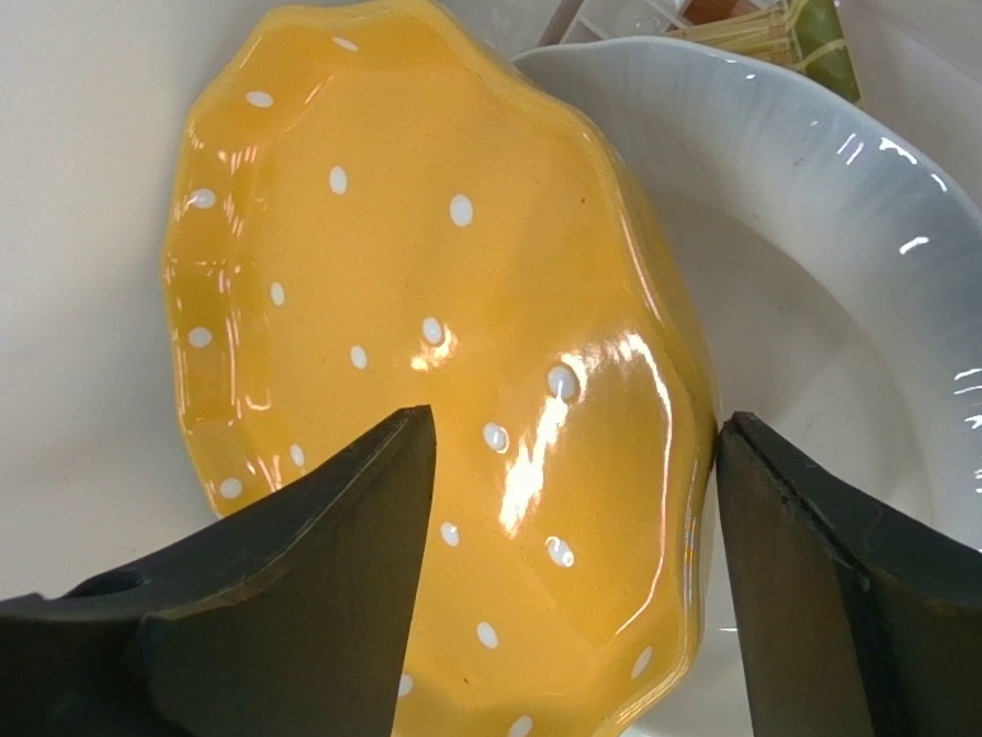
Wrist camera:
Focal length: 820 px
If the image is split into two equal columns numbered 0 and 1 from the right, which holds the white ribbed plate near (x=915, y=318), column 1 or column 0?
column 0
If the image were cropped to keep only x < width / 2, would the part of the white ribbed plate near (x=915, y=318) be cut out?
yes
